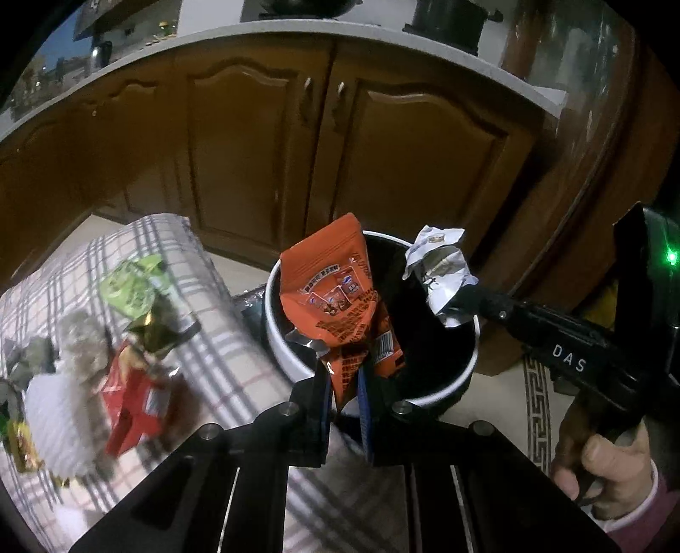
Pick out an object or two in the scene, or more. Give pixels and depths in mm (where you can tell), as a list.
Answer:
- red packet [136,403]
- green packet [129,287]: 199 mm
- white-rimmed black trash bin [280,340]
- plaid cloth [221,340]: 179 mm
- orange snack bag [335,293]: 116 mm
- wrapper [437,267]

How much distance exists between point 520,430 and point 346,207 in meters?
0.943

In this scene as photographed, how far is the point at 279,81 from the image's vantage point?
42.4 centimetres

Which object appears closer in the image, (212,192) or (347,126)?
(347,126)

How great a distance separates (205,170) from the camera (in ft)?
2.147

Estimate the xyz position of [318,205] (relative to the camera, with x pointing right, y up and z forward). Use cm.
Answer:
(-6.3, 19.8, 61.1)

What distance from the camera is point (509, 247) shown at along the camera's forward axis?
0.554m

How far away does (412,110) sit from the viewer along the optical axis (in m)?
0.395

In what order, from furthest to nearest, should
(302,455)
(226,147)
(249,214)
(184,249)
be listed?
(249,214) → (226,147) → (184,249) → (302,455)

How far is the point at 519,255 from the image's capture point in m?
0.522

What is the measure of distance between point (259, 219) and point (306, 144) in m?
0.279

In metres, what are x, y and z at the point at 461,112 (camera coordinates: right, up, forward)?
(0.208, 0.313, 0.363)

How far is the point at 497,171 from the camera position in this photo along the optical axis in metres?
0.406

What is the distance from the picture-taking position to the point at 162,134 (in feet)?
1.973

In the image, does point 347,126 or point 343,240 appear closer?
point 343,240

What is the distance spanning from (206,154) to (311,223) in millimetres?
379

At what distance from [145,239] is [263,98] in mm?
422

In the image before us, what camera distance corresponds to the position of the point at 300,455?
6.5 cm
